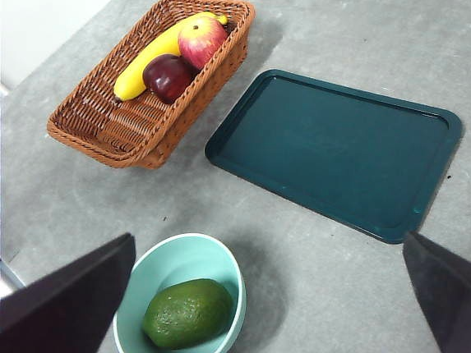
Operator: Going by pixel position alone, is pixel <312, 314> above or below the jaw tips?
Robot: Below.
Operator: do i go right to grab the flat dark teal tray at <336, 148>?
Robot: Yep.
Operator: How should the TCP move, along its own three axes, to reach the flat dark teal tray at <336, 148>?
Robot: 76 mm to the right, 73 mm down, 292 mm forward.
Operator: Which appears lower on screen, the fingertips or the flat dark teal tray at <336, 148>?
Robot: The fingertips.
